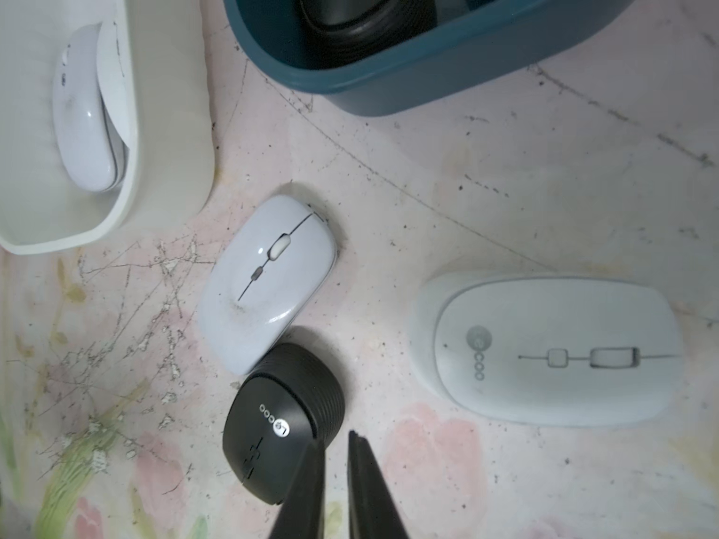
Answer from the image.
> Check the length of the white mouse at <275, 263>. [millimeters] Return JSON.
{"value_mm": 101}
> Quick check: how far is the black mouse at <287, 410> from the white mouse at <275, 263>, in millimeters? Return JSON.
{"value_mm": 72}
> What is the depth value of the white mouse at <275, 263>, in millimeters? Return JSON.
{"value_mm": 169}
